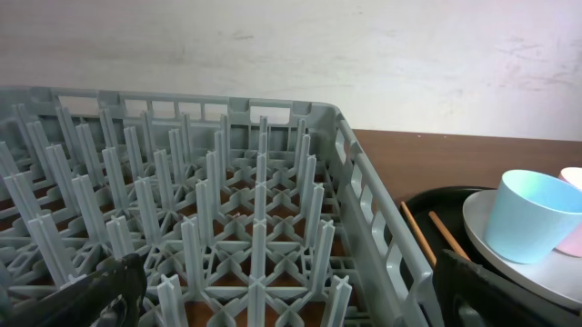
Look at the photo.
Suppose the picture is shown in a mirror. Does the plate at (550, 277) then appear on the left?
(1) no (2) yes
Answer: 2
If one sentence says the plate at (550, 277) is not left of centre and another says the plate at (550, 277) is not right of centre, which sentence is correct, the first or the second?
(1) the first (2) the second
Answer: 1
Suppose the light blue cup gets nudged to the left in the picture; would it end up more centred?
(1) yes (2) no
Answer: 1
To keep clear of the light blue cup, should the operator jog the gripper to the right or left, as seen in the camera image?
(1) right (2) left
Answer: 2
